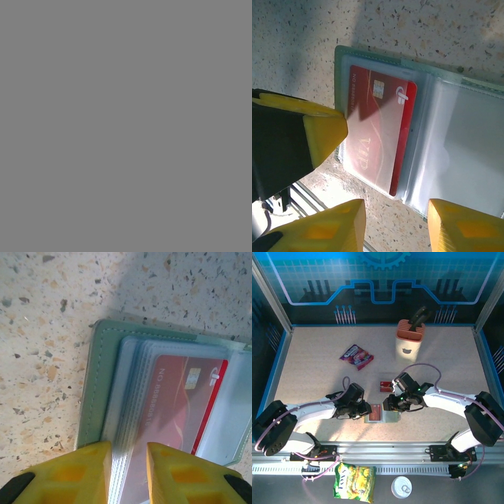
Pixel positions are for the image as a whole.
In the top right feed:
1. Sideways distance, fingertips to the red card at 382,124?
0.9 cm to the left.
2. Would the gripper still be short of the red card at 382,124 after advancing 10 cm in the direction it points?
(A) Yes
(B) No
(B) No
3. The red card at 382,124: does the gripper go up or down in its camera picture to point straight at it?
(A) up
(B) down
(A) up
